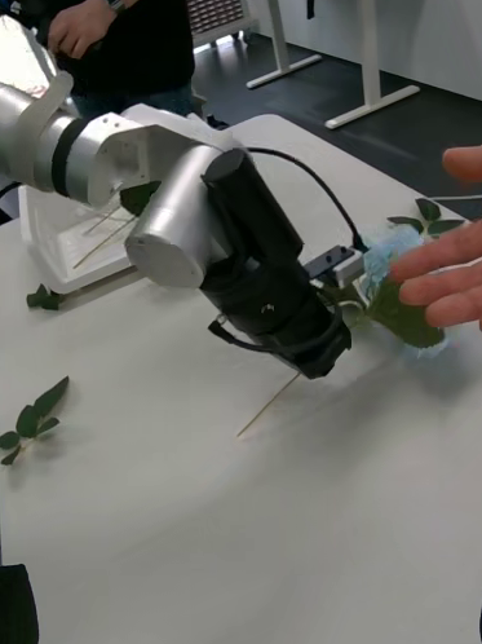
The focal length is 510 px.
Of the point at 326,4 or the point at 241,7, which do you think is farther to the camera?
the point at 241,7

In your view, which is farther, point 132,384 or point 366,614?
point 132,384

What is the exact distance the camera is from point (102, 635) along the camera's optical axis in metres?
0.444

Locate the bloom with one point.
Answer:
(380, 259)

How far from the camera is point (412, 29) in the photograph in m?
2.740

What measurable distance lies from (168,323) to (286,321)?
1.057ft

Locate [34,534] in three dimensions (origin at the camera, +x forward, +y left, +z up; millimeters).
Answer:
(536, 220, -227)

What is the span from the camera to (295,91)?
131.76 inches

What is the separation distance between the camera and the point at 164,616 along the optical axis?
0.443m

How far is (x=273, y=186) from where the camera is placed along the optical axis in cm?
96.2

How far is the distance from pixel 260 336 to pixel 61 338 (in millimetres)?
425

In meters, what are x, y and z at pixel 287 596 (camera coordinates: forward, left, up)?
(0.430, -0.040, -0.236)

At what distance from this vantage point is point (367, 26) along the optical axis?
8.444 ft

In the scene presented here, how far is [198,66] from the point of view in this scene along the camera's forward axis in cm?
431.5

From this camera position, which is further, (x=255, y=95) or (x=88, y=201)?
(x=255, y=95)

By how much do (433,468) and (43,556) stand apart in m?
0.401

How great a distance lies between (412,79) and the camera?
2932mm

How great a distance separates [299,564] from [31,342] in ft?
1.785
